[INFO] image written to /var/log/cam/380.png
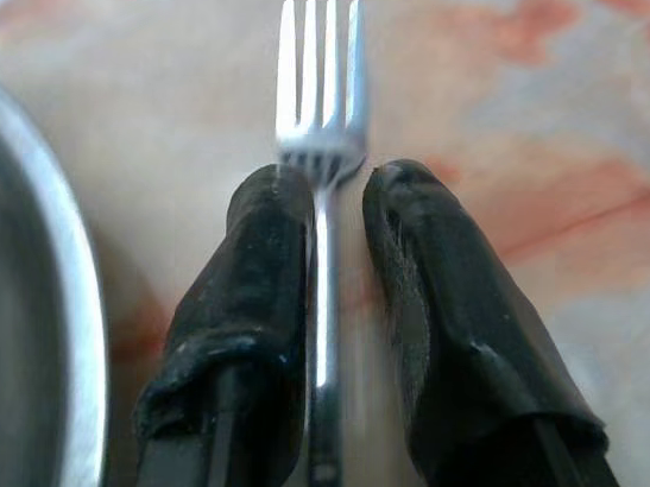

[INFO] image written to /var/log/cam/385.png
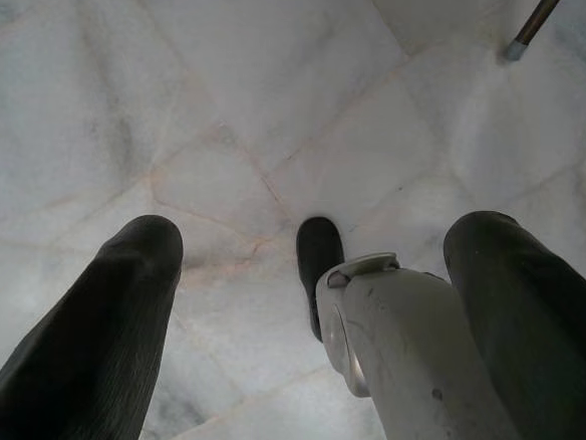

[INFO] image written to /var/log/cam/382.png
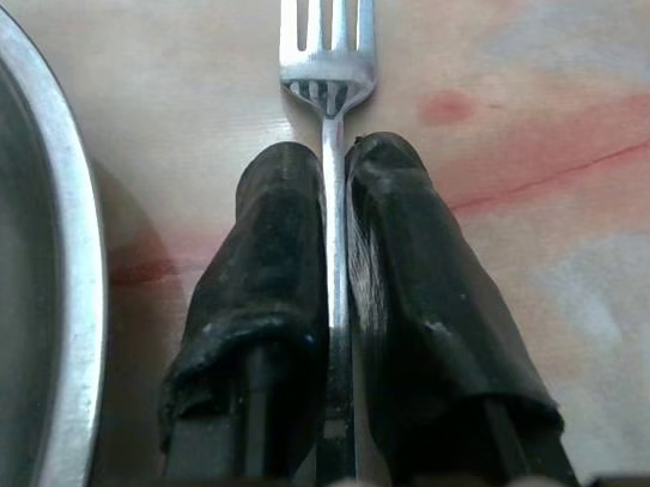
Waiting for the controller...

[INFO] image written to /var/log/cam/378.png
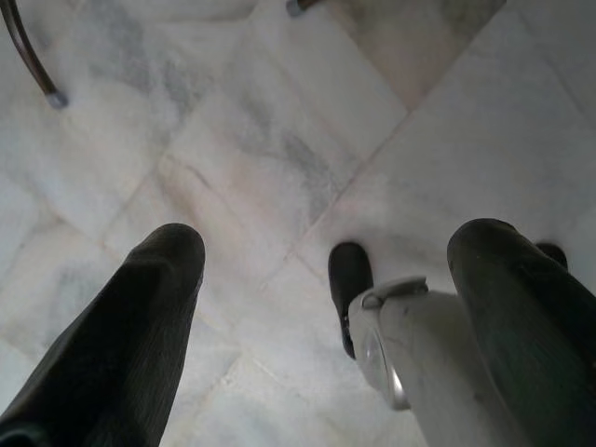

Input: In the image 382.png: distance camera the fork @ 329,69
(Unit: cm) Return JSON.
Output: {"answer_cm": 11.3}
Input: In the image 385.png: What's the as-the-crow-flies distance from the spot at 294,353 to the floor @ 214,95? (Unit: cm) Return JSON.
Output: {"answer_cm": 40.1}
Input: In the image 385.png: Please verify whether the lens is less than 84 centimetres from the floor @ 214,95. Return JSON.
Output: {"answer": true}
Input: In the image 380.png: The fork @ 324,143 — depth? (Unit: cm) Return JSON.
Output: {"answer_cm": 12.1}
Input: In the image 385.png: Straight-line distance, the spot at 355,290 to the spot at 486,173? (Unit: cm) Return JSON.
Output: {"answer_cm": 45.3}
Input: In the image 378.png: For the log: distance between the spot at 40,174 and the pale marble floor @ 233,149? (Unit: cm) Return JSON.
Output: {"answer_cm": 33.7}
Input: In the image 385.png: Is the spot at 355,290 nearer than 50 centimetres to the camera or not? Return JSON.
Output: {"answer": true}
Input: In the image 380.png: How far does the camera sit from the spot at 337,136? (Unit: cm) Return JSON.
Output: {"answer_cm": 12.2}
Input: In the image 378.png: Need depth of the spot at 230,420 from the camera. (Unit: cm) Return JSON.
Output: {"answer_cm": 64.2}
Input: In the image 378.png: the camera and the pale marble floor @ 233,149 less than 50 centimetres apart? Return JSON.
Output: {"answer": false}
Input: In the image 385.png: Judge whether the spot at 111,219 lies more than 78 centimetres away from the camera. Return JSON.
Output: {"answer": false}
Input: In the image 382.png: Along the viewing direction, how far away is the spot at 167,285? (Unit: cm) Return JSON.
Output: {"answer_cm": 9.3}
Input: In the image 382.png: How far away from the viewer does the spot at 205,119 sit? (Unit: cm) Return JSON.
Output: {"answer_cm": 11.0}
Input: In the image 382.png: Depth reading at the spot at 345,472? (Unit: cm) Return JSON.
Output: {"answer_cm": 7.5}
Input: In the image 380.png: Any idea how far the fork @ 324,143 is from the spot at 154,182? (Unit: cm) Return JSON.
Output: {"answer_cm": 4.3}
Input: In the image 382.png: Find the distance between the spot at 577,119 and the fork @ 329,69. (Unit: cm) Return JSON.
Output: {"answer_cm": 6.2}
